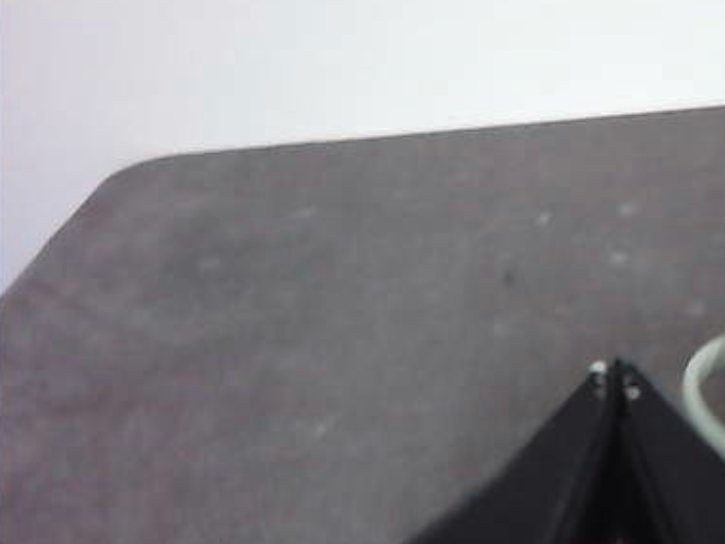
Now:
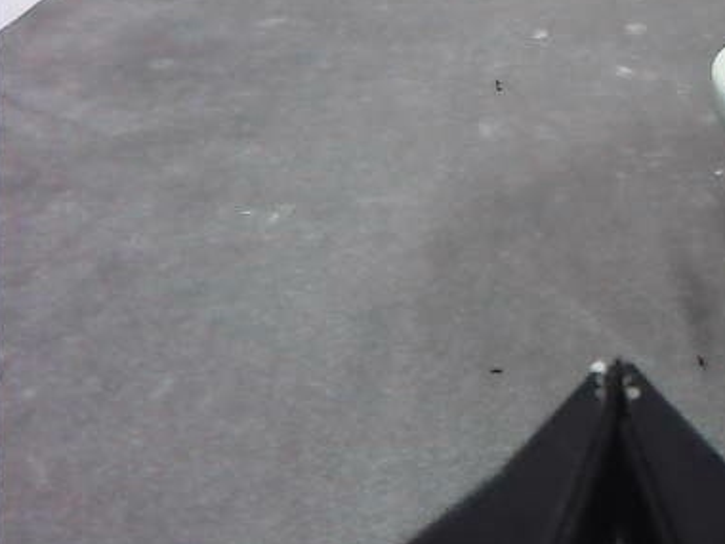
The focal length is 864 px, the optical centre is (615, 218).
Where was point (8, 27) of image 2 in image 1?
[67, 223]
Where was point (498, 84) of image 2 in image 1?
[508, 277]
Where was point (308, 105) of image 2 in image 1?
[342, 306]
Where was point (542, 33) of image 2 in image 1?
[545, 218]
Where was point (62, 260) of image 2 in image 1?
[140, 481]
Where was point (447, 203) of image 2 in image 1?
[468, 409]
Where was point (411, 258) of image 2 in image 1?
[439, 470]
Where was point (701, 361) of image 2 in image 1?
out of view
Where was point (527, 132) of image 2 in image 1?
[535, 329]
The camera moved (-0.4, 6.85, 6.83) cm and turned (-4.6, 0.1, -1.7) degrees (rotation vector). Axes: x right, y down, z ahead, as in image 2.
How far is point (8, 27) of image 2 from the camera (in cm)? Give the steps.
Same point in image 1: (67, 223)
Lens distortion: small
Corrected for the turn = (67, 223) rotated by (4.6, -0.1, 1.7) degrees = (64, 137)
Shift in y = 137 - 27 = 110 px
Pixels from centre = 137 - 218 = -81 px
Depth = (focal length * move down - pixels from centre * move ahead) / shift = (864 * 6.85 - (-81) * 6.83) / 110 = (5918.4 - (-553.23)) / 110 = 6471.63 / 110 = 58.8 cm
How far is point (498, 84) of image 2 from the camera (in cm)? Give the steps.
Same point in image 1: (508, 277)
Lens distortion: small
Corrected for the turn = (508, 277) rotated by (4.6, -0.1, 1.7) degrees = (506, 204)
Shift in y = 204 - 84 = 120 px
Pixels from centre = 204 - 218 = -14 px
Depth = (focal length * move down - pixels from centre * move ahead) / shift = (864 * 6.85 - (-14) * 6.83) / 120 = (5918.4 - (-95.62)) / 120 = 6014.02 / 120 = 50.1 cm
